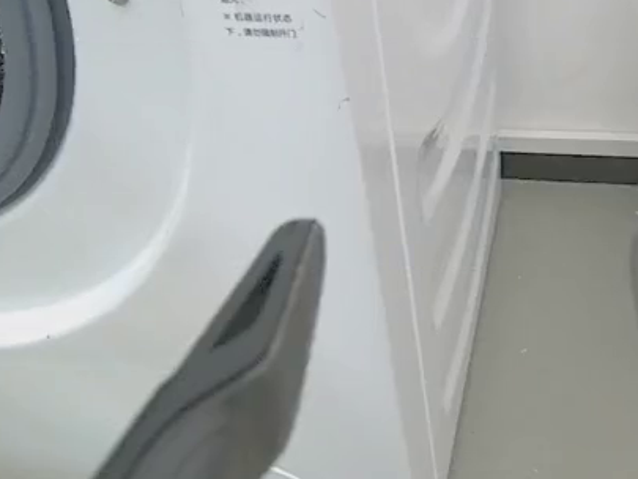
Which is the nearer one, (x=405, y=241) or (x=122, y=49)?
(x=122, y=49)

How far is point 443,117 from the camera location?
1.708 ft

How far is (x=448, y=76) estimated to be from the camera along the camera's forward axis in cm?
53.7

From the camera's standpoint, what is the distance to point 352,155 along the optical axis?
341 mm

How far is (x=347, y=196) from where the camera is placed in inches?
13.96

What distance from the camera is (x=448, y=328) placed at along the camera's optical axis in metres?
0.59

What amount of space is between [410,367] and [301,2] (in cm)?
24.1

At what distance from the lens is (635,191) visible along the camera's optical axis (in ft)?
2.90

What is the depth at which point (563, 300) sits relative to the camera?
0.78 meters

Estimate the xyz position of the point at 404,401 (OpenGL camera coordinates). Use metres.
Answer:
(0.051, -0.095, -0.462)

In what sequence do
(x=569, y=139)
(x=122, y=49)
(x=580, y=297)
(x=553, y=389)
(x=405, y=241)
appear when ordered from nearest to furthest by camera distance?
(x=122, y=49), (x=405, y=241), (x=553, y=389), (x=580, y=297), (x=569, y=139)

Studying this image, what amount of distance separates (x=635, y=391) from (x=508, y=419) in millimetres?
120

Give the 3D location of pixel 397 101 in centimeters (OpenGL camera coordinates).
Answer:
(4.1, 7.3, -40.2)

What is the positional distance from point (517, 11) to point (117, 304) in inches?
21.59

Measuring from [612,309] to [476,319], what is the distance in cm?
13.9

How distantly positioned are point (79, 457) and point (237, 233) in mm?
285

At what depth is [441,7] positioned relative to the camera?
0.50 metres

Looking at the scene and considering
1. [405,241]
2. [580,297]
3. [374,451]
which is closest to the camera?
[405,241]

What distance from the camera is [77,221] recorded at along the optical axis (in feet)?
1.49

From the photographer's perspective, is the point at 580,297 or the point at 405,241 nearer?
the point at 405,241

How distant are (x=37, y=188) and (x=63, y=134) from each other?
0.04 meters

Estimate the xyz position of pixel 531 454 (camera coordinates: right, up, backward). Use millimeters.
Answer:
(181, -184, -651)
